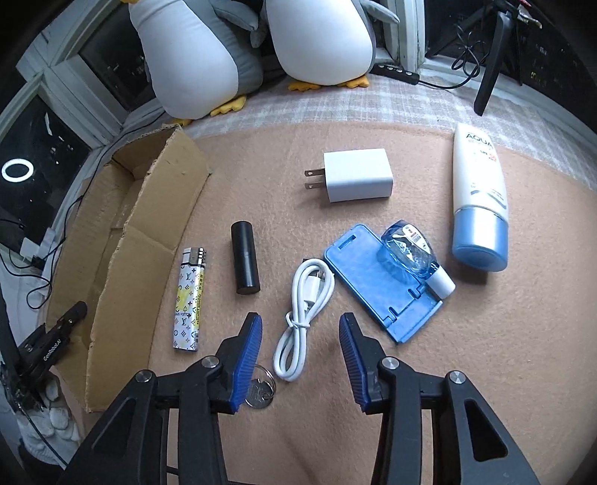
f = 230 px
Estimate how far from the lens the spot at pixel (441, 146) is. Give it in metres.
~0.163 metres
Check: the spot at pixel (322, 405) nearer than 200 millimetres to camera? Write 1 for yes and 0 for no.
1
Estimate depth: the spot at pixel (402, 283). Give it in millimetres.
~131 millimetres
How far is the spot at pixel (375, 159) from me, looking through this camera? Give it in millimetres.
~146 millimetres
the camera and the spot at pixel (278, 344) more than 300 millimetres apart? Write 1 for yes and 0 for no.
0
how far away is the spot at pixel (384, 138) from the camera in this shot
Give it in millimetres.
~180 millimetres
